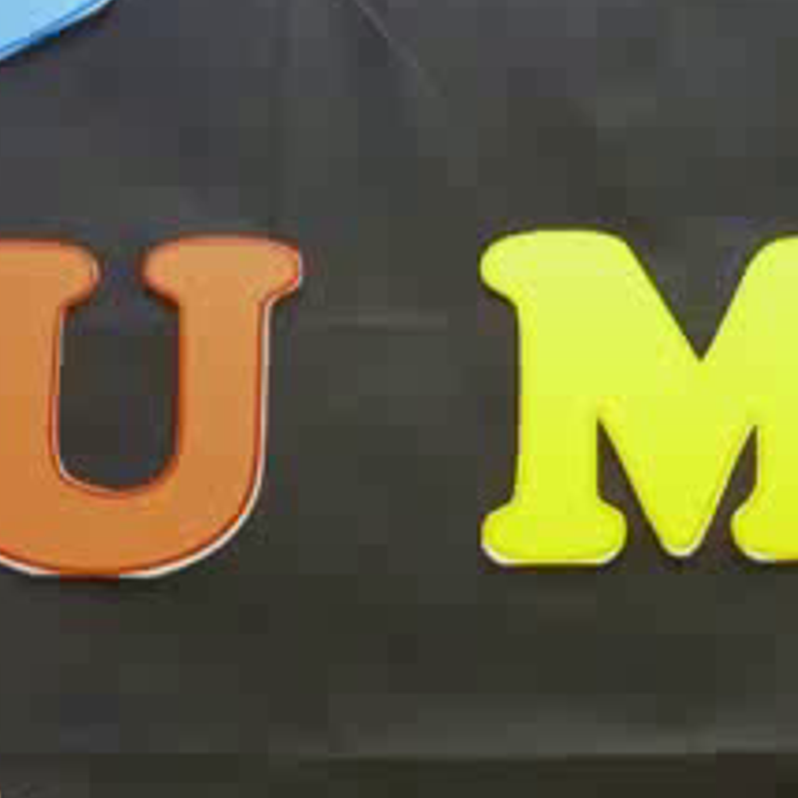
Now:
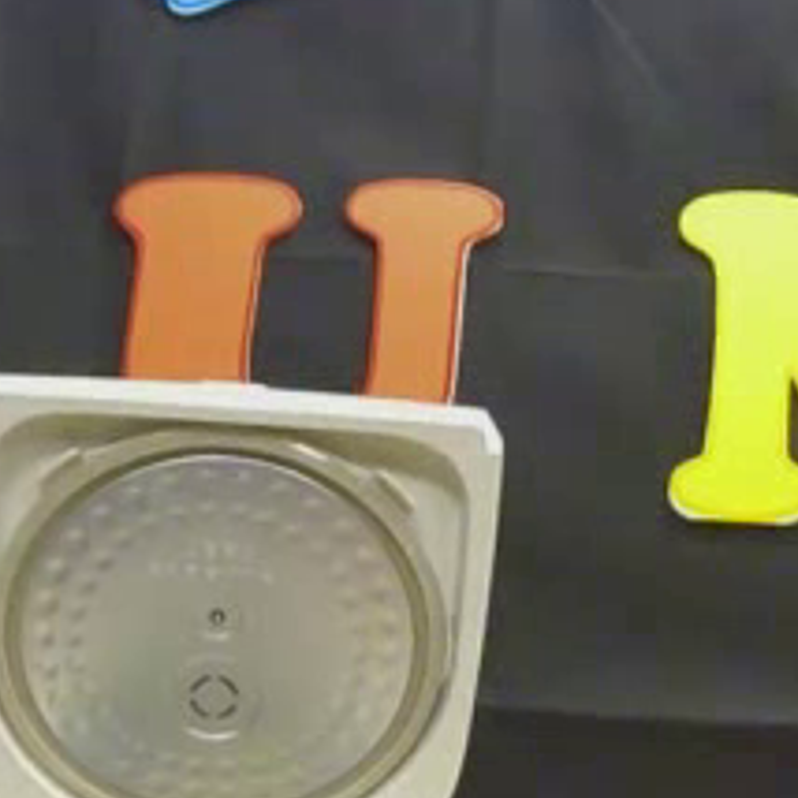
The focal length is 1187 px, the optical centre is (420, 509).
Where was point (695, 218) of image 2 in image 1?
[497, 260]
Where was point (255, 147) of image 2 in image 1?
[48, 209]
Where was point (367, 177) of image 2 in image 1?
[164, 236]
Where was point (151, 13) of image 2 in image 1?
out of view
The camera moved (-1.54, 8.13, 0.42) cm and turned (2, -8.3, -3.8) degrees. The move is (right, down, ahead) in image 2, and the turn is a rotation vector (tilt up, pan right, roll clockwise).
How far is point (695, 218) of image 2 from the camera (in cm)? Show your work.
Match in image 1: (497, 260)
Lens distortion: too large to triangulate
Depth ≈ 90.7 cm
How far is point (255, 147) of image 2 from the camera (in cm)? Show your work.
Match in image 1: (48, 209)
Lens distortion: too large to triangulate
Depth ≈ 94.4 cm
